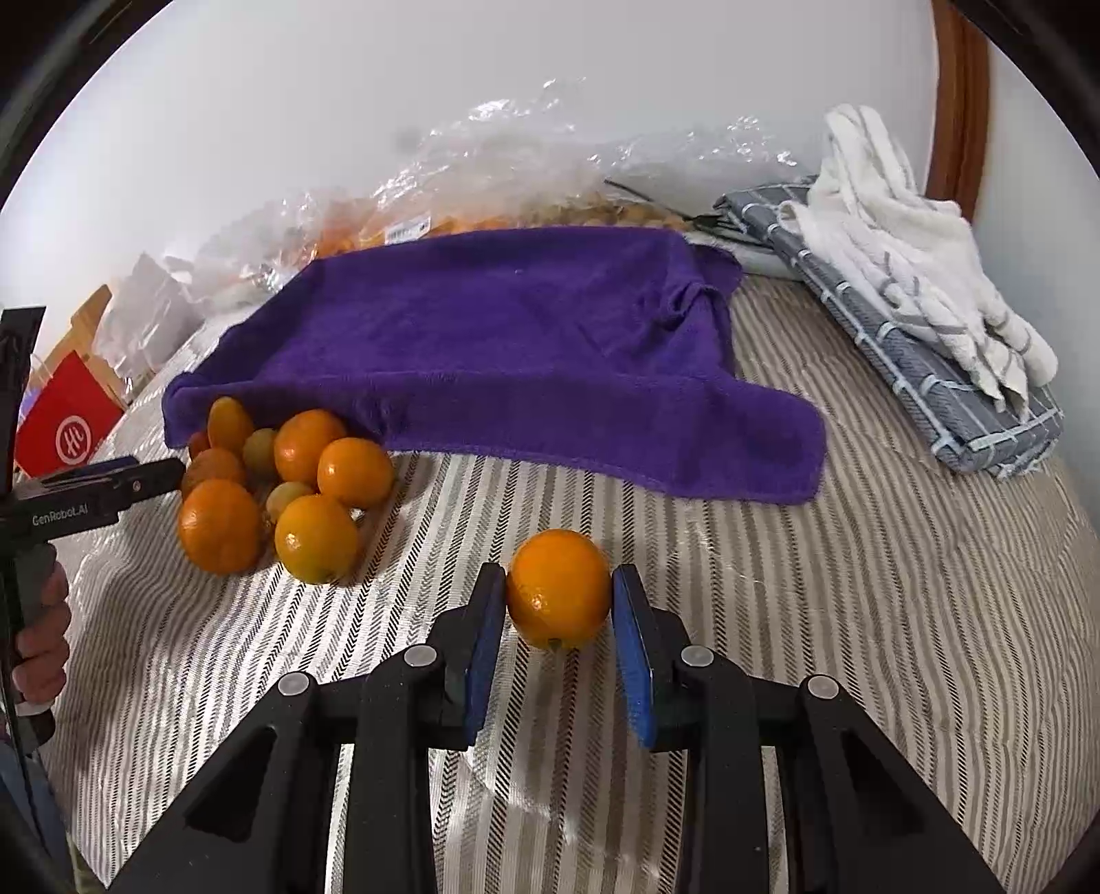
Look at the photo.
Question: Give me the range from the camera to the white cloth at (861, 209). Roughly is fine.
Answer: 20 centimetres

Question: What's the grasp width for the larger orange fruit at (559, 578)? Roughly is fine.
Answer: 3 centimetres

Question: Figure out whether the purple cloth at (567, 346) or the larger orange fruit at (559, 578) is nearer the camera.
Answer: the larger orange fruit

